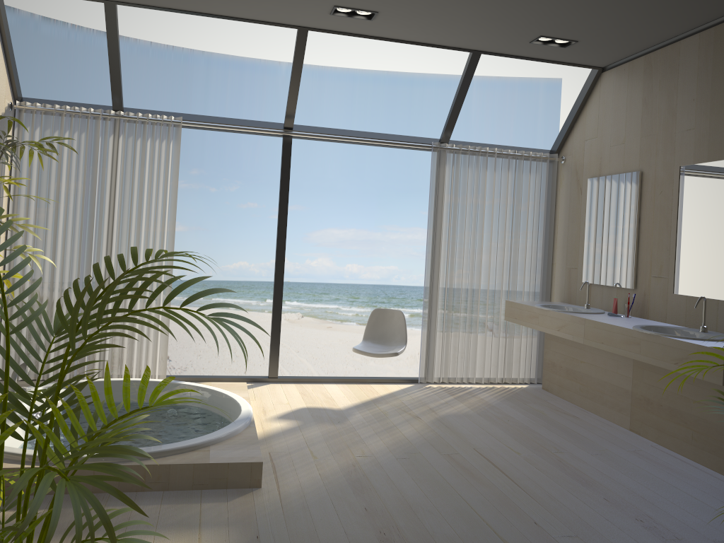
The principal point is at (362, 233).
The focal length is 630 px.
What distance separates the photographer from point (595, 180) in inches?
202

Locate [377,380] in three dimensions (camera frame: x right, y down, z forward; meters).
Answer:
(0.14, 1.26, 5.38)

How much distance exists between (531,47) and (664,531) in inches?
132

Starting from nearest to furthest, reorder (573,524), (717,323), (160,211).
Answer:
(573,524)
(717,323)
(160,211)

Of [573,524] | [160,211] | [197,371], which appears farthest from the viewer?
[197,371]

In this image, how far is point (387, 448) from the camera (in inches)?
145

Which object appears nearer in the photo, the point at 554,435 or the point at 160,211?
the point at 554,435

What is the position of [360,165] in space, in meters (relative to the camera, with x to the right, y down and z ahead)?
(-0.04, -1.71, 15.69)

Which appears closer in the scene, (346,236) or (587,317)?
(587,317)

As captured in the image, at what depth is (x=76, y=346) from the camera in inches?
187

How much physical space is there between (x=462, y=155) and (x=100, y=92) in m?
11.0

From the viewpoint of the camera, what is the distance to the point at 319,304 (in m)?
15.6

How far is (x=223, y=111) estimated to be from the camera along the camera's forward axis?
49.5ft

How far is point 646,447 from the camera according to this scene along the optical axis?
400 centimetres

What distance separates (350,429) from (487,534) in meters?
1.49

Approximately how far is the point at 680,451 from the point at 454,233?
237 cm

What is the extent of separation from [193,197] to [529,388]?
36.3 ft

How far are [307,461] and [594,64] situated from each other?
12.4 ft

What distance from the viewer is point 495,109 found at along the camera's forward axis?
15633mm

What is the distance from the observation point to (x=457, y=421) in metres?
4.37

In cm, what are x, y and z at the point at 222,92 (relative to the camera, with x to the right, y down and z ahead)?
(-337, -341, 1508)

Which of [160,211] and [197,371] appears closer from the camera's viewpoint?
[160,211]

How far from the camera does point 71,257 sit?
4.71 meters
